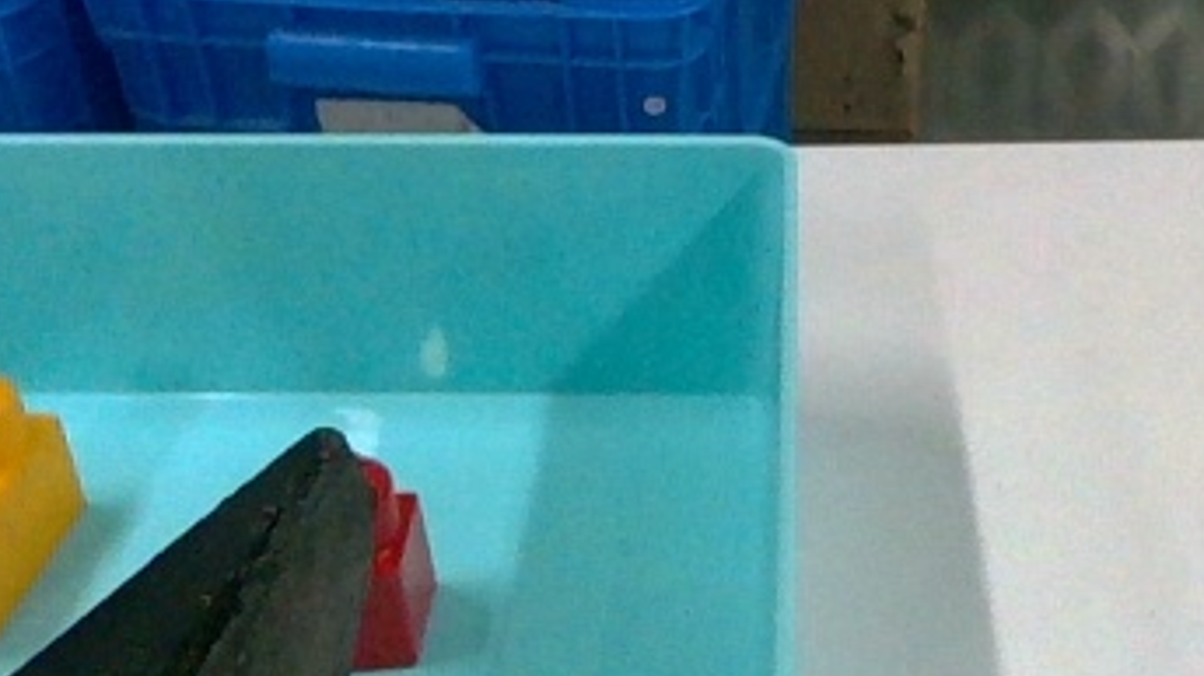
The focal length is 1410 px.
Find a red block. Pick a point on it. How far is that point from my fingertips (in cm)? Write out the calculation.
Where the fingertips would meet: at (938, 458), depth ≈ 10.1 cm
Red block: at (400, 586), depth ≈ 37.6 cm
Forward = object depth - fingertip depth = 37.6 - 10.1 = 27.5 cm
Right of the fingertips ≈ -11.9 cm
Down from the fingertips ≈ 9.7 cm
Total distance = √(forward² + right² + down²) = √(27.5² + (-11.9)² + 9.7²) = 31.5 cm
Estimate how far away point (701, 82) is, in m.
0.71
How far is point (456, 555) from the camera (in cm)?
42.6
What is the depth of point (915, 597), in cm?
41.9
